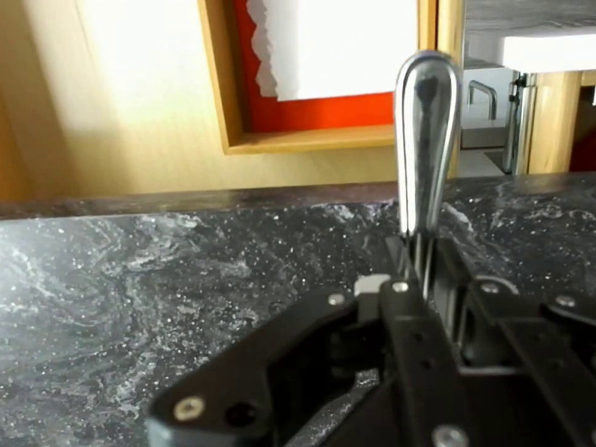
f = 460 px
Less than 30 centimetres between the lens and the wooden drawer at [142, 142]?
Nope
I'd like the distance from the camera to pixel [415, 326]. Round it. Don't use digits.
Ten centimetres
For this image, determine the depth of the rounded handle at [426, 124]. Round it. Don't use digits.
Fifteen centimetres
